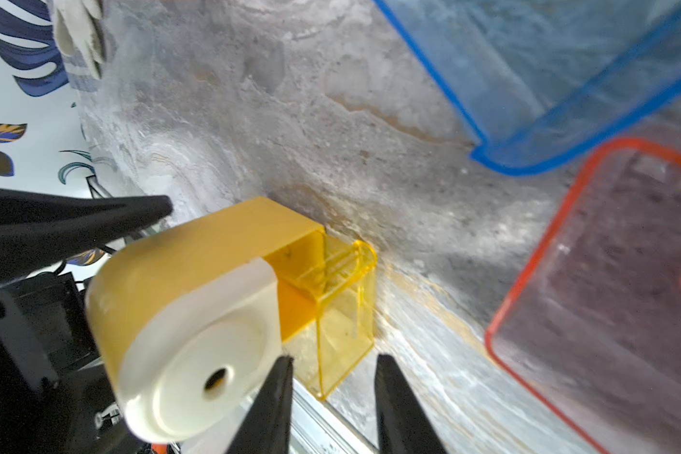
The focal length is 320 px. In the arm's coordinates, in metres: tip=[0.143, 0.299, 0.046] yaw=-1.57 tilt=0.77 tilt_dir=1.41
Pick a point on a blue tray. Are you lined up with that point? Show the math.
Blue tray: at (565, 14)
Spot straight below the gripper: (412, 307)
Error right in the picture ≈ 0.031 m
Error up in the picture ≈ 0.090 m
Picture right, in the arm's axes = (cos(yaw), sin(yaw)) = (cos(-1.57), sin(-1.57)) = (0.001, -1.000)
Picture up, in the arm's axes = (-sin(yaw), cos(yaw)) = (1.000, 0.001)
Move = error right · picture right + error up · picture up = 0.031 · (0.001, -1.000) + 0.090 · (1.000, 0.001) = (0.090, -0.031) m
Goal = tip + move = (0.143, 0.299) + (0.090, -0.031) = (0.233, 0.268) m
Distance to move = √(0.090² + (-0.031)²) = 0.095 m
Lined up (within 0.02 m)? 0.095 ≥ 0.02, so no
